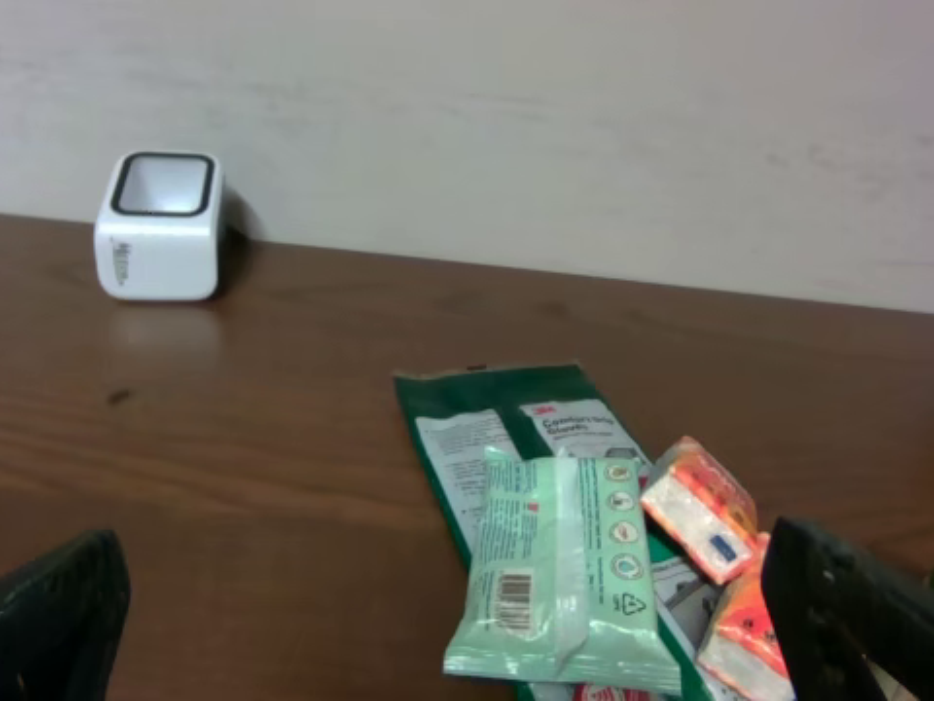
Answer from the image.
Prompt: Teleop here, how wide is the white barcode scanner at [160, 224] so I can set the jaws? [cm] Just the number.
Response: 8.9

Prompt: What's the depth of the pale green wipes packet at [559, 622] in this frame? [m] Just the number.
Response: 0.241

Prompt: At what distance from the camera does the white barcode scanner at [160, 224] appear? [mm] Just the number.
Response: 470

